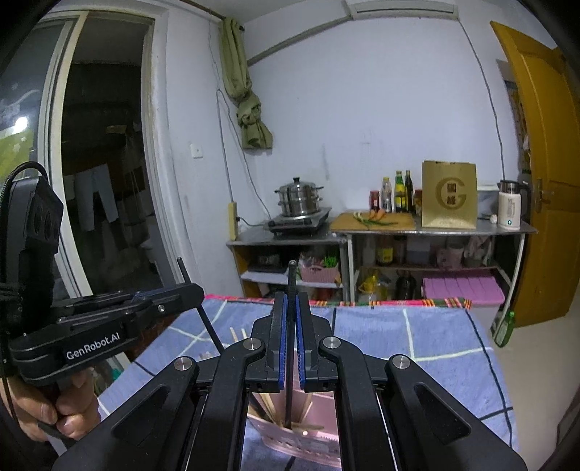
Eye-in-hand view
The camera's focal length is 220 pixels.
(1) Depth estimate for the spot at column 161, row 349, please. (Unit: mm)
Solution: 445
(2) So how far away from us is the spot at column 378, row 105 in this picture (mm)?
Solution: 1170
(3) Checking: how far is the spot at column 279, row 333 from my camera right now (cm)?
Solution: 8.6
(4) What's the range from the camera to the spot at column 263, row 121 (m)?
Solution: 1.523
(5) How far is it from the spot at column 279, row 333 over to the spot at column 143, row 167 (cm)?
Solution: 306.5
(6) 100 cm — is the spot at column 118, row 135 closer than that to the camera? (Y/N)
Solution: N
